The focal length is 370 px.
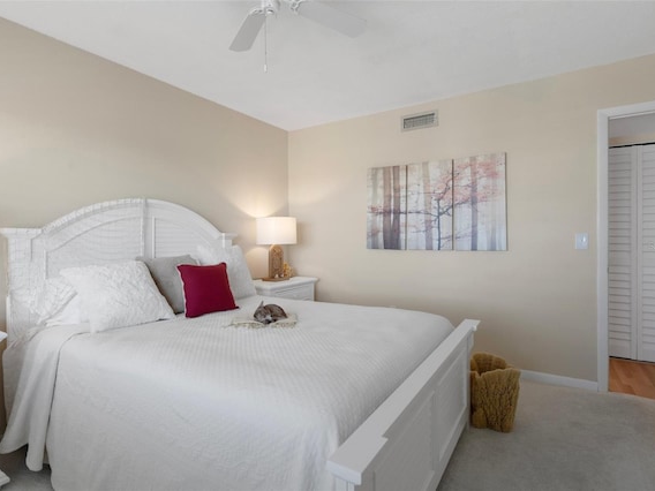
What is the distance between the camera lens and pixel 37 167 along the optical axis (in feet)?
7.45

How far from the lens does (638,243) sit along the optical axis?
355 cm

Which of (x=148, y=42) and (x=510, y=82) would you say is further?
(x=510, y=82)

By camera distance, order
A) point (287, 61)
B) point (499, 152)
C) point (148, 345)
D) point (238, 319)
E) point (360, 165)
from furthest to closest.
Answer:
point (360, 165)
point (499, 152)
point (287, 61)
point (238, 319)
point (148, 345)

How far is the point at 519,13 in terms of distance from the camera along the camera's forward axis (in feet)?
7.13

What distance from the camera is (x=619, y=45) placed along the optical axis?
8.40ft

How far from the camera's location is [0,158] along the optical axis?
6.95 ft

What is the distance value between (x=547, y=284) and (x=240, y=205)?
2.84 meters

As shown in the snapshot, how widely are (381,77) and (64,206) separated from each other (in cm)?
248

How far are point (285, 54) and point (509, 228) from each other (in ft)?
7.43

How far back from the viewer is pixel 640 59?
2.73 meters

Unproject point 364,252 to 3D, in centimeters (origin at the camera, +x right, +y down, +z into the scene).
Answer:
(39, 8, 394)

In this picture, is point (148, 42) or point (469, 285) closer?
point (148, 42)

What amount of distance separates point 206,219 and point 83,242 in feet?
3.63

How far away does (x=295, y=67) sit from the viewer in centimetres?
279

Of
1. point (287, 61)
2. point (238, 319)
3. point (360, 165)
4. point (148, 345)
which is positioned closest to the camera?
point (148, 345)

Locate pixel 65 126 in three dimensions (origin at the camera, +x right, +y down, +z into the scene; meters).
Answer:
(-1.71, -0.78, 2.40)

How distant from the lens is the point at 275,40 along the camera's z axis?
241 centimetres

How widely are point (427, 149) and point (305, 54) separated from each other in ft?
5.03

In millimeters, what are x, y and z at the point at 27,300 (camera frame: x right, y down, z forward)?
(-1749, 319, 2137)

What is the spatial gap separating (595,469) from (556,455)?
0.57 feet

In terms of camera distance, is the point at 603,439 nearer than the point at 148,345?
No

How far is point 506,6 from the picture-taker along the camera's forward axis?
83.0 inches
